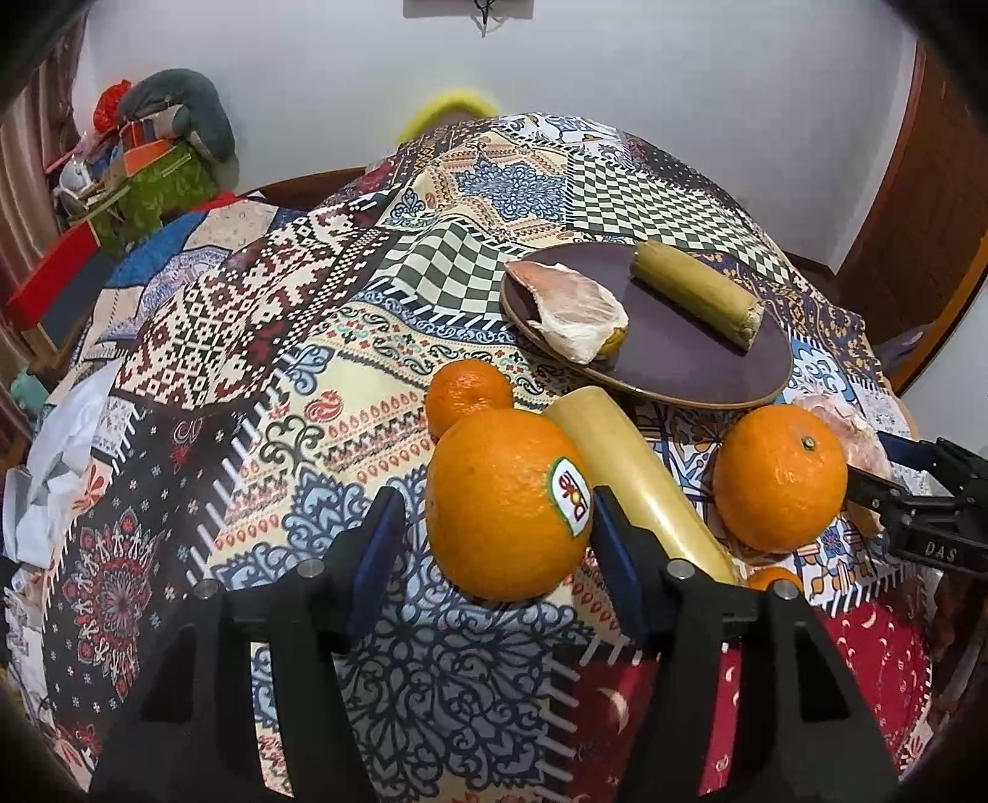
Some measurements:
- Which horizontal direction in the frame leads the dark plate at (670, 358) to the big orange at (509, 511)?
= left
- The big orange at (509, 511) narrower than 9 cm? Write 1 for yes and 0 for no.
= 1
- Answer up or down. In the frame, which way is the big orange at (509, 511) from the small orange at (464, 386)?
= down
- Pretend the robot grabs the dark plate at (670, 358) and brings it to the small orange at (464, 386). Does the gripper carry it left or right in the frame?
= left
